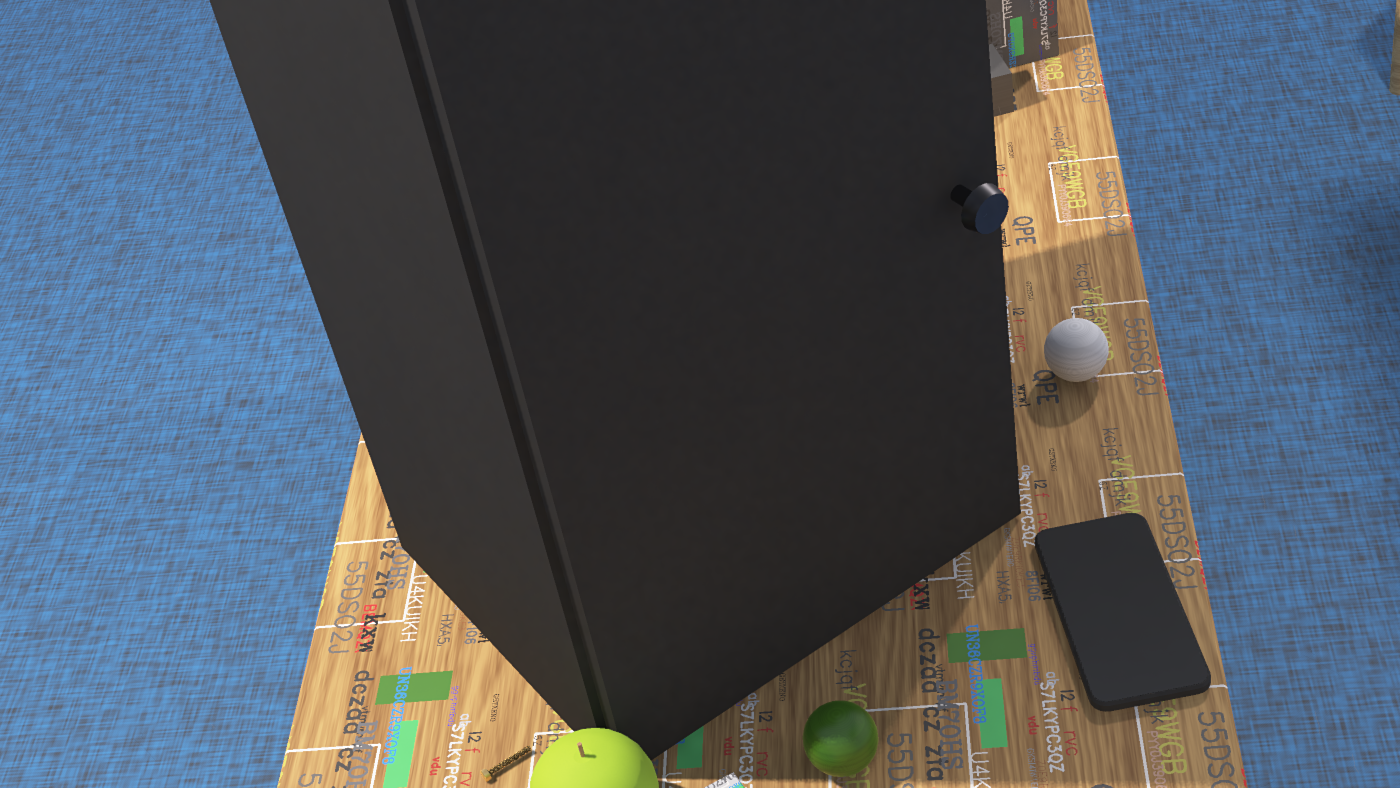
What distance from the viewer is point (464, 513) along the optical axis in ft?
3.872

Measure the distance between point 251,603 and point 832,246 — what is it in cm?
154.4

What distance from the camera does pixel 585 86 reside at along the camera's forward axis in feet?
3.038

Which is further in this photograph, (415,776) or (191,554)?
(191,554)

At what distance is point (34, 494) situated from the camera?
2.669 meters

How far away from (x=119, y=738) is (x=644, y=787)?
1.368m

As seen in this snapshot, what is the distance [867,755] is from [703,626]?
0.117 metres

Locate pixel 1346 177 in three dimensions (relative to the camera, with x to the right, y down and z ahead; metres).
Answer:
(0.868, -0.291, 2.751)

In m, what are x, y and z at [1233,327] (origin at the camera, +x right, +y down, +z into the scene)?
(0.667, -0.083, 2.559)

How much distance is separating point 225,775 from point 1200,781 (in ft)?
4.592

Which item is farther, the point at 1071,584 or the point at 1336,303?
the point at 1336,303

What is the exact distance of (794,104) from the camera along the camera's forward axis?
3.309 feet

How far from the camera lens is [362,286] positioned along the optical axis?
1.120m

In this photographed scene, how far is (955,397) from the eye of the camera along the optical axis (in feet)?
3.932

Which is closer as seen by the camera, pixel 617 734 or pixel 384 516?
pixel 617 734

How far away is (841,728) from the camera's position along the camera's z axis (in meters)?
1.140

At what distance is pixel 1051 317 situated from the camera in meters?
1.439
